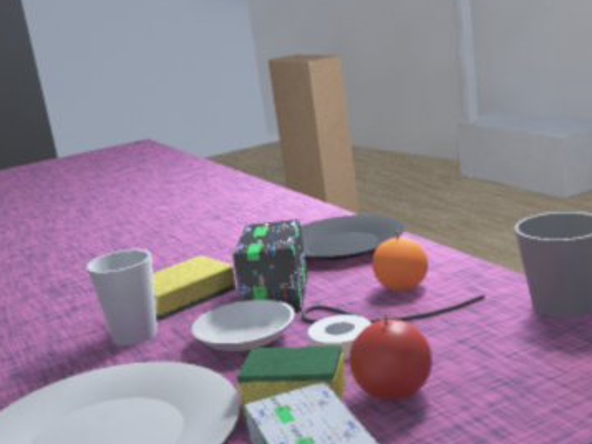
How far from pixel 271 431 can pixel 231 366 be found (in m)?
0.199

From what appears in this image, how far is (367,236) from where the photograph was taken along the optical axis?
1143 millimetres

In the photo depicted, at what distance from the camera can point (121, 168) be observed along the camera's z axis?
6.155 feet

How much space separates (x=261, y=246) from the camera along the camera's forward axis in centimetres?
92.6

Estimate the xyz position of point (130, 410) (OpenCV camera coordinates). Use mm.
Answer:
(-154, 175, 750)

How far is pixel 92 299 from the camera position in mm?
1063

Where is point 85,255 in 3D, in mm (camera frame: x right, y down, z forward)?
(-325, 54, 1252)

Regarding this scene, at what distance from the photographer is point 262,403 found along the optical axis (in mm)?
666

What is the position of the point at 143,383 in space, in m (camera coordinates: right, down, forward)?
(-0.148, 0.158, 0.785)

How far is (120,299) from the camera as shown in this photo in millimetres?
878

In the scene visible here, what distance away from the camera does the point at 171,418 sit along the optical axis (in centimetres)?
72.4

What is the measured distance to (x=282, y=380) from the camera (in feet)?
2.283

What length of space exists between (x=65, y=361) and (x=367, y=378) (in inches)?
14.54

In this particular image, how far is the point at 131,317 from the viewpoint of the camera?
88.9 cm
